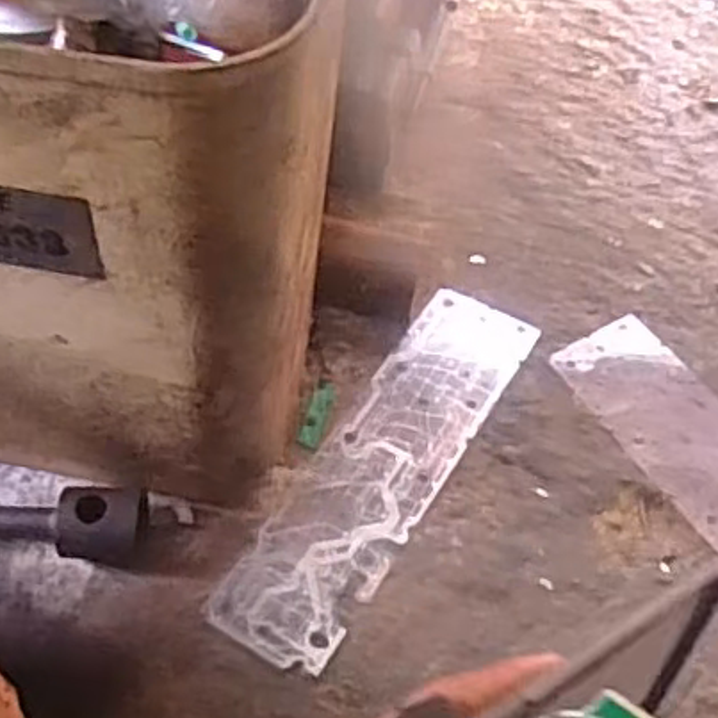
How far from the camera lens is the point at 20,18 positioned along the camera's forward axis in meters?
0.49

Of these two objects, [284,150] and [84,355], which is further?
[84,355]

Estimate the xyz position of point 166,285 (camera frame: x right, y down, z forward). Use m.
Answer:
(-0.119, -0.045, 0.626)

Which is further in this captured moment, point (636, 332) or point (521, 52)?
point (521, 52)

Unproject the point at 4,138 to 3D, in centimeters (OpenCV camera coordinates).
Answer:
(-18.9, -11.8, 53.5)

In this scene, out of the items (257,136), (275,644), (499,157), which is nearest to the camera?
(257,136)

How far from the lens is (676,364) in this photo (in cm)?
100.8

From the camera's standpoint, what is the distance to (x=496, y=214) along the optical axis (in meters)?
1.12

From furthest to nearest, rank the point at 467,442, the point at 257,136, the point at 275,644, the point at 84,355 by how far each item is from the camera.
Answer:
the point at 467,442 > the point at 275,644 > the point at 84,355 > the point at 257,136

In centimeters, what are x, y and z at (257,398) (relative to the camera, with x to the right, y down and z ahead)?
(-7.5, 2.9, 75.6)

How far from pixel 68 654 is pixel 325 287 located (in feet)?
1.37

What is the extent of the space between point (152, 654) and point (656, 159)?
76.7 cm

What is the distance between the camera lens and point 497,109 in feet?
3.97

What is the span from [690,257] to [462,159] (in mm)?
271

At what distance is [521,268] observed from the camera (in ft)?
3.54

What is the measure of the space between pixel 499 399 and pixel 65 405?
416 mm

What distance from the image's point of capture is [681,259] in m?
1.10

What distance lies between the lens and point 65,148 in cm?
53.2

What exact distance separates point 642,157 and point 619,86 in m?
0.13

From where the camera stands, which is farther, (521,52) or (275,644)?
(521,52)

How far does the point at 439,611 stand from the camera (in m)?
0.86

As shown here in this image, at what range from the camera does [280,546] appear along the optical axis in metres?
0.88

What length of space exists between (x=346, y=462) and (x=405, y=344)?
144mm
